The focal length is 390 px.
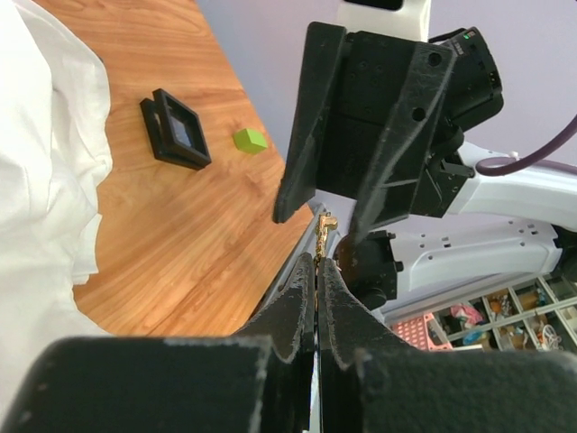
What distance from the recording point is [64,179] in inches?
8.91

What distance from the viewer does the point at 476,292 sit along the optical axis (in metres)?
0.736

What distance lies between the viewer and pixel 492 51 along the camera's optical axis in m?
0.617

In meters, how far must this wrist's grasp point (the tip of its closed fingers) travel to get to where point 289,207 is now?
0.055

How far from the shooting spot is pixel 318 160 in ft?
0.770

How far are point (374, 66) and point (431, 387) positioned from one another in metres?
0.223

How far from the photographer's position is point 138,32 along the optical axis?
47.8 centimetres

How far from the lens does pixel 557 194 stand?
1.198 ft

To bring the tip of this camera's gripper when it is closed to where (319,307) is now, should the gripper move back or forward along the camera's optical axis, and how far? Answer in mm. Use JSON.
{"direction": "back", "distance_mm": 52}

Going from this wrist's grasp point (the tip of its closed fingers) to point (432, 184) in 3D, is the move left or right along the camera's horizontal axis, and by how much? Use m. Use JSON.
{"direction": "right", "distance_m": 0.114}

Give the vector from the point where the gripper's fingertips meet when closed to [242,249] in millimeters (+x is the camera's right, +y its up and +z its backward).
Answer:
(-67, -21, -332)

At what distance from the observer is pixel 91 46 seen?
397mm

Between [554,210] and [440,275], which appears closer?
[554,210]

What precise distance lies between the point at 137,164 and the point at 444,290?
0.637 m

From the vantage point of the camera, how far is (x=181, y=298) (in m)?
0.360

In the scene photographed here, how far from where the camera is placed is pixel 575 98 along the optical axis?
0.613 m

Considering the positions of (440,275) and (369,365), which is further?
(440,275)

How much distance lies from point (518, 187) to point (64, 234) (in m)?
0.378

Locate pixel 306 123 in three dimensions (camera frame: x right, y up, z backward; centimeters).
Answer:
(1.0, 5.0, -21.1)

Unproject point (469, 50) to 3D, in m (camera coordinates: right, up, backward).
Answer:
(0.132, 0.121, -0.274)

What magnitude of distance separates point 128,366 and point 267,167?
24.28 inches

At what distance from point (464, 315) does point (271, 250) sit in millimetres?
4836

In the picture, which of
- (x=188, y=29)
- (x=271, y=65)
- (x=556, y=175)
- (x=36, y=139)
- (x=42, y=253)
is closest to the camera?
(x=36, y=139)

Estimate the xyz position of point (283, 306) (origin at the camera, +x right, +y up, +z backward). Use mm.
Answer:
(-1, -22, -95)

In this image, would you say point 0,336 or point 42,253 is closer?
point 0,336

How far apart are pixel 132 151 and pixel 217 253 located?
0.441 ft

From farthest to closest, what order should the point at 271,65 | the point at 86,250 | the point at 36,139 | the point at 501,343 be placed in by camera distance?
the point at 501,343, the point at 271,65, the point at 86,250, the point at 36,139
